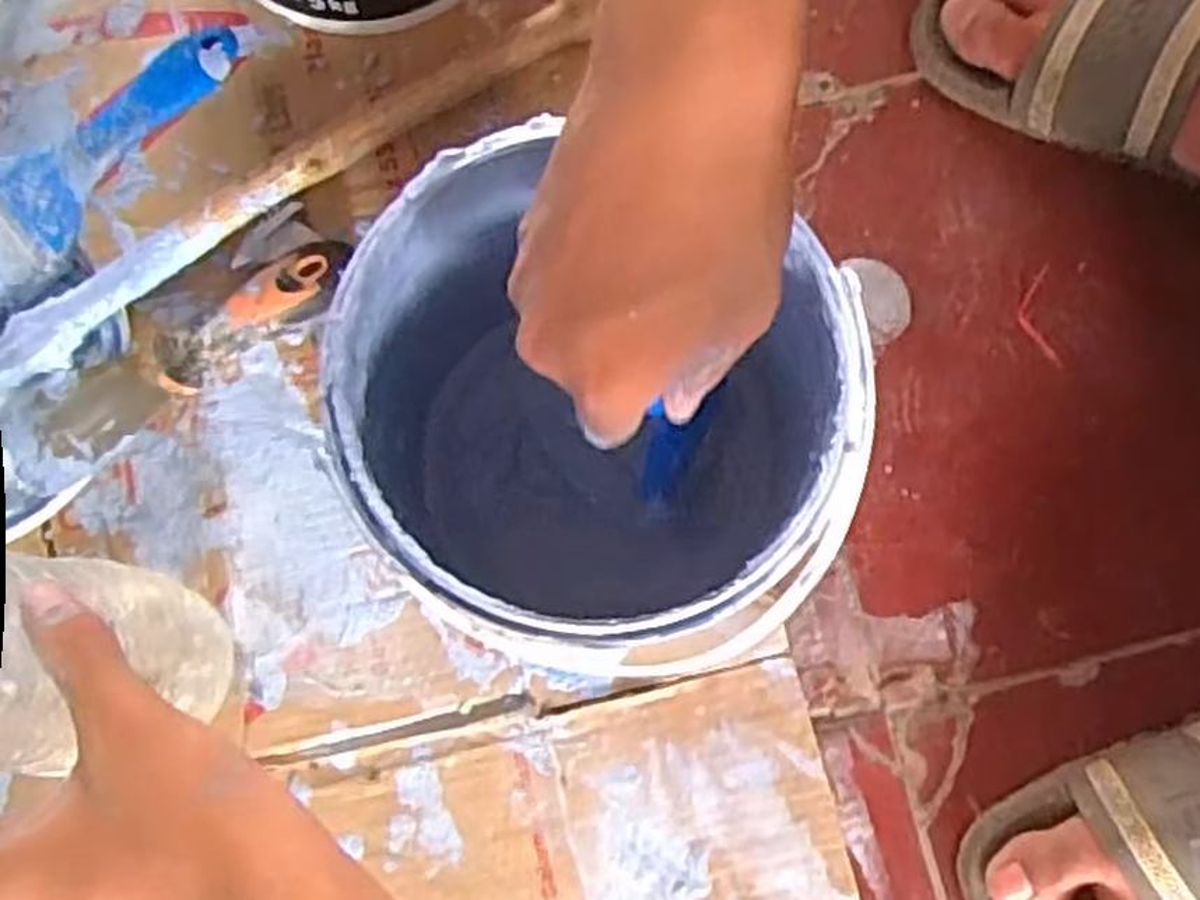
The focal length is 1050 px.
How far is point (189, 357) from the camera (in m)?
0.513
